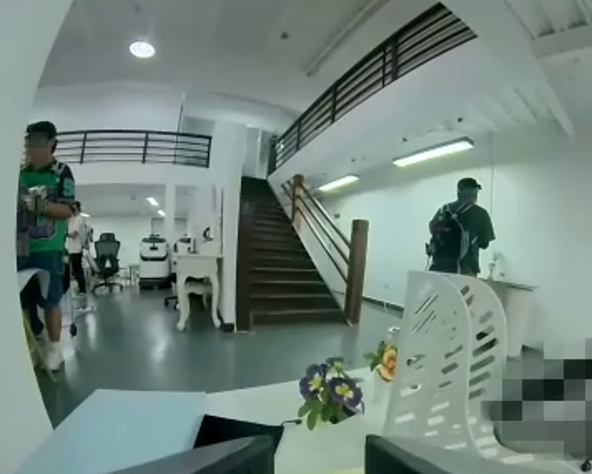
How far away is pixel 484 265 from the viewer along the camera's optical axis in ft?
8.507

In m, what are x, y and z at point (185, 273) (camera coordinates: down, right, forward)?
(0.322, -1.097, 2.408)

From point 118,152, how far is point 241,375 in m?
6.160

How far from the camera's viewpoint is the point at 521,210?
229.0 centimetres

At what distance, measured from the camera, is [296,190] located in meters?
4.852

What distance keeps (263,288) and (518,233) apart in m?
3.036

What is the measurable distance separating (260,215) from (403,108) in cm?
291.4

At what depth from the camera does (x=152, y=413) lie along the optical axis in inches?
12.84

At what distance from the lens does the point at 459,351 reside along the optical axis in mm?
217

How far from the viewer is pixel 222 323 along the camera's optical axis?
2.416m

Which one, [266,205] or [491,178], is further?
[266,205]

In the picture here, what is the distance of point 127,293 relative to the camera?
162.54 inches

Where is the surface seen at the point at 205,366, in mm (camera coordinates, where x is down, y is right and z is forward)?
(922, -696, 1645)

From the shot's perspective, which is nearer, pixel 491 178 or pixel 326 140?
pixel 491 178

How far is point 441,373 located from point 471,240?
1.968 metres

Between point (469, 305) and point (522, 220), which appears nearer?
point (469, 305)

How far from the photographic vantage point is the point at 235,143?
2602 millimetres

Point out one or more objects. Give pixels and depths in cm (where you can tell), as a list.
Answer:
- staircase [281,258]: 370.2 cm
- standing person [42,240]
